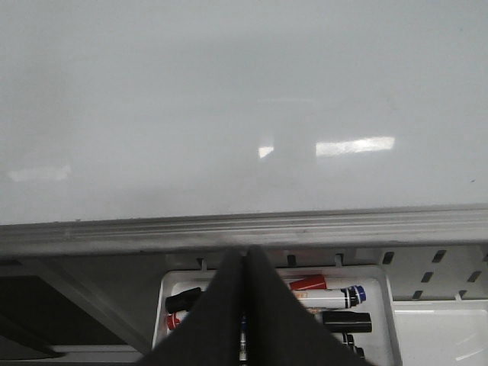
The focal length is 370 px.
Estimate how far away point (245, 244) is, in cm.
19.6
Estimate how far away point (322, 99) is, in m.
0.185
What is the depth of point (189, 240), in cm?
20.0
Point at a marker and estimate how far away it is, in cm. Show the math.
Pixel: (351, 296)
Opposite edges: (329, 289), (330, 308)
Size in the image = √((330 - 329)² + (308 - 289)²) = 19 px
Real size ≈ 1.6 cm
Depth = focal length · real size / size in the image = 370 · 1.6 / 19 = 31.2 cm
